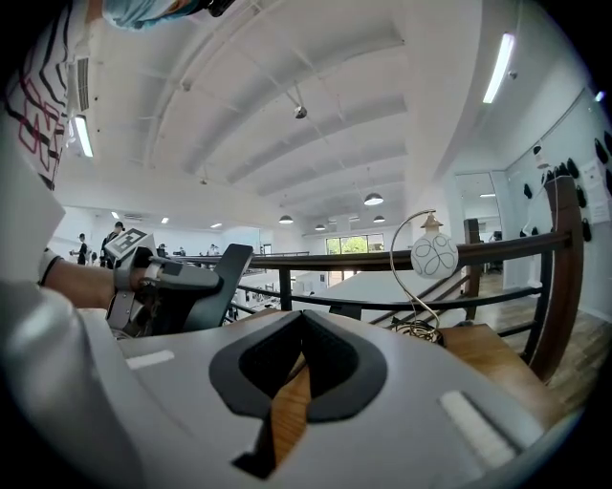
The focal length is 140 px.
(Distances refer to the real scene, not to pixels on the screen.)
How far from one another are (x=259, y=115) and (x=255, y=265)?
3262 mm

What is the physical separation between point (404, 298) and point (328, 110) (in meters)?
3.747

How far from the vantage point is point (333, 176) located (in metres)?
4.797

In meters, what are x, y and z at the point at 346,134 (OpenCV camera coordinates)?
(1.099, -2.692, 3.060)

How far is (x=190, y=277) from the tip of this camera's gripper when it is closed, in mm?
135

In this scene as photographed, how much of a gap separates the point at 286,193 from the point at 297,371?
6.141m

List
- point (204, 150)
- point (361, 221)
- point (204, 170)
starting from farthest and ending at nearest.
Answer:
point (361, 221)
point (204, 170)
point (204, 150)

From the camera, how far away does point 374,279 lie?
6.243ft

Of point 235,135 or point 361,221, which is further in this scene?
point 361,221

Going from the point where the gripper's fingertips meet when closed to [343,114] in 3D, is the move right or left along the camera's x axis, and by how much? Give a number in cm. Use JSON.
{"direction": "right", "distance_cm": 90.9}

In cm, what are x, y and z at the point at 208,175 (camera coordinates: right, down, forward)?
(-326.8, -230.5, 426.6)

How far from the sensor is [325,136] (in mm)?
3145

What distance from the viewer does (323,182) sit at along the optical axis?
522.2 centimetres

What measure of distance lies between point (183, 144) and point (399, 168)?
6.509m

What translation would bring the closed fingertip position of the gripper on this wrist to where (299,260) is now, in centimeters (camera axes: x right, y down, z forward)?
(-1.0, 5.3, 69.0)

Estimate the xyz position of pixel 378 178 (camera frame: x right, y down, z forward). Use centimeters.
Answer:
(279.9, -235.2, 477.0)

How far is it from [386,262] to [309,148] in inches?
160.66

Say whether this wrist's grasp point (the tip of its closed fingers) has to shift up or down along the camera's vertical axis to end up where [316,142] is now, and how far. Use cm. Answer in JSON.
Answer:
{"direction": "up", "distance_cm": 267.5}

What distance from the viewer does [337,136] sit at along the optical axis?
10.332 ft

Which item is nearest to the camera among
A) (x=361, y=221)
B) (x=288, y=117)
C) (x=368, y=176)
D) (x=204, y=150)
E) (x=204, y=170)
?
(x=288, y=117)

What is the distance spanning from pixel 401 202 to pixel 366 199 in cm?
368.2

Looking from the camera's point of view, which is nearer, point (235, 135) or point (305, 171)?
point (235, 135)

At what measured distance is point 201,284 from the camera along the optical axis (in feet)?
0.483

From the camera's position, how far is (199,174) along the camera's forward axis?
4.035m

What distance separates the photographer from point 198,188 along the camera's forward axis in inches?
180.28

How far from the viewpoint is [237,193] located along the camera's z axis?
18.882ft

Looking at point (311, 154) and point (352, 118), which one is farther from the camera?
point (311, 154)
